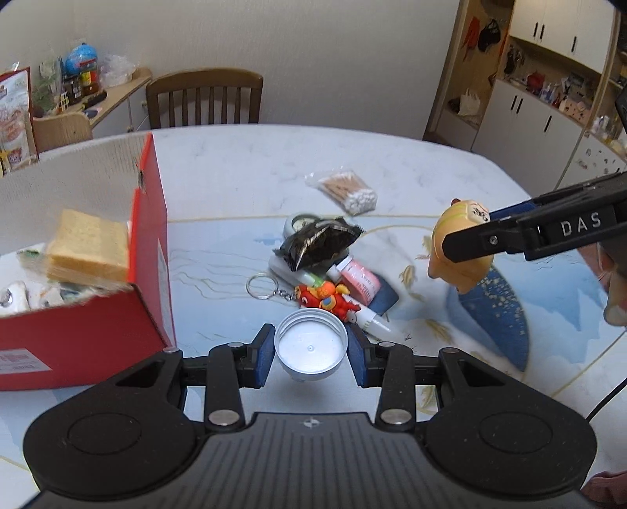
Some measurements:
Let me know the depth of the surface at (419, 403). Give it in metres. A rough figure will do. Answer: about 0.21m
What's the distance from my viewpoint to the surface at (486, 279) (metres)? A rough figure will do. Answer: about 0.32m
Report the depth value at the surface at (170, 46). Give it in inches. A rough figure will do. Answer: about 32in
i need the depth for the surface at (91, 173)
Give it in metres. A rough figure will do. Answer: about 0.25m
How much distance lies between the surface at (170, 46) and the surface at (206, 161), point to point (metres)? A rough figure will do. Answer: about 0.85m
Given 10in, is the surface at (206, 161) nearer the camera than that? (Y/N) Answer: N
